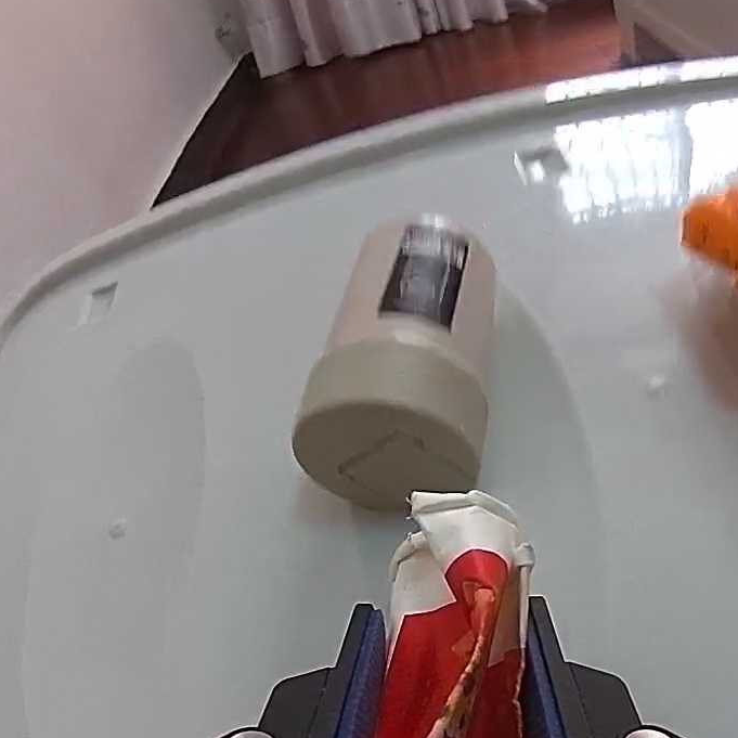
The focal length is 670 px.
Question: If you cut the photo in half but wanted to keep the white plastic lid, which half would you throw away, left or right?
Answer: right

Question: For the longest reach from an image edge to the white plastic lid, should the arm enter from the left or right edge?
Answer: right

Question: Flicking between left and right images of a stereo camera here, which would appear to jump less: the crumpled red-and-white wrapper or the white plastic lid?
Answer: the white plastic lid

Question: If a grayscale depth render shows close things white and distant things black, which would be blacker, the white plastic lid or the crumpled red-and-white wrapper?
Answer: the white plastic lid

